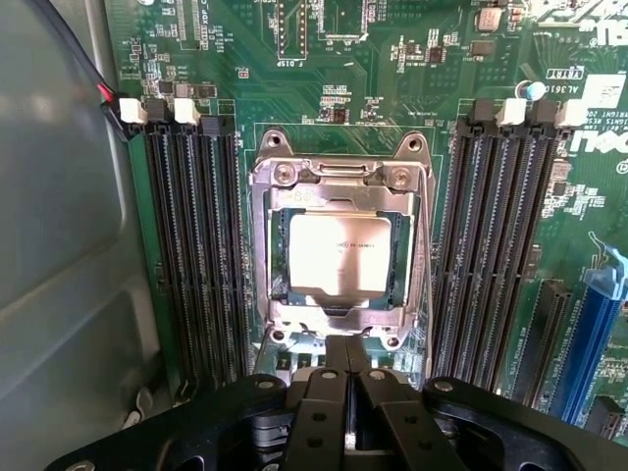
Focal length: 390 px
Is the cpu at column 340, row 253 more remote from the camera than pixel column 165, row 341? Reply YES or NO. NO
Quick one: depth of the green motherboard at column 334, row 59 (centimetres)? 14.4
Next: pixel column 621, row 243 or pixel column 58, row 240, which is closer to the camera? pixel column 58, row 240
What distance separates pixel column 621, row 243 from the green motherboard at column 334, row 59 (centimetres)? 14.2
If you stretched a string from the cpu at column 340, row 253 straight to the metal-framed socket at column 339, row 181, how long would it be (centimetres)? 3.1
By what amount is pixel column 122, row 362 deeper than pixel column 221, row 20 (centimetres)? 3.5
